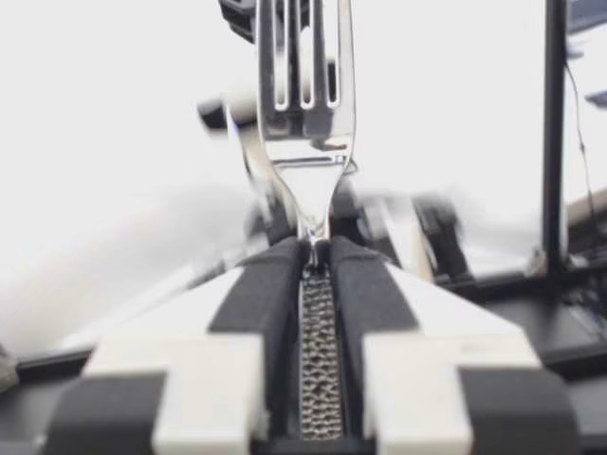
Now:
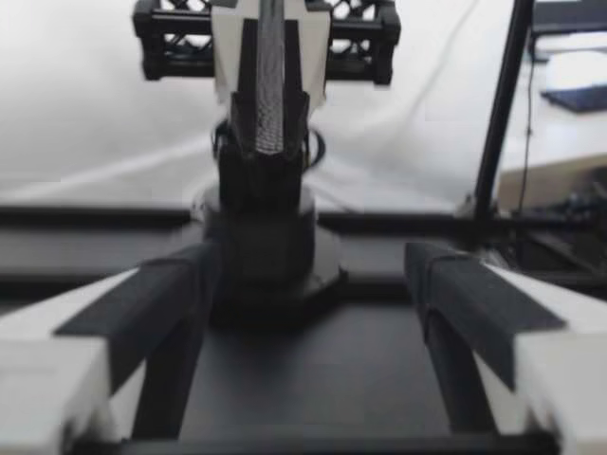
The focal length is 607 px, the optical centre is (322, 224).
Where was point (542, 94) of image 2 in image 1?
[588, 98]
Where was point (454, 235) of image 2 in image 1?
[530, 296]
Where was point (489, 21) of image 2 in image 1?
[521, 66]
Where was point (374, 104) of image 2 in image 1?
[416, 170]
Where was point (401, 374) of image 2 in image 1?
out of view
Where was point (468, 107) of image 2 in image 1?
[516, 155]
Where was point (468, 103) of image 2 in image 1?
[515, 151]
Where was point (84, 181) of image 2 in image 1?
[142, 307]
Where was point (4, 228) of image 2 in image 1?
[74, 382]
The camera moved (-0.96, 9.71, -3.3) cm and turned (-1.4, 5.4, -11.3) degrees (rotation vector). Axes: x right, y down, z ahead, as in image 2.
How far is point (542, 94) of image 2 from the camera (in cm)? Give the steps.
In image 1: (588, 98)
Lens distortion: small
Corrected for the turn = (588, 98) rotated by (1.4, -5.4, 11.3) degrees = (544, 135)
Parallax in y = 135 − 94 = 41 px
Pixels from centre = 135 − 224 = -89 px
Depth = (focal length × move down − pixels from centre × move ahead) ÷ parallax = (607 × 9.71 − (-89) × (-3.3)) ÷ 41 = (5893.97 − 293.7) ÷ 41 = 5600.27 ÷ 41 = 136.6 cm
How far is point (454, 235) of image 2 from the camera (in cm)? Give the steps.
In image 1: (530, 296)
Lens distortion: small
Corrected for the turn = (530, 296) rotated by (1.4, -5.4, 11.3) degrees = (452, 312)
Parallax in y = 312 − 235 = 77 px
Pixels from centre = 312 − 224 = 88 px
Depth = (focal length × move down − pixels from centre × move ahead) ÷ parallax = (607 × 9.71 − 88 × (-3.3)) ÷ 77 = (5893.97 − (-290.4)) ÷ 77 = 6184.37 ÷ 77 = 80.3 cm
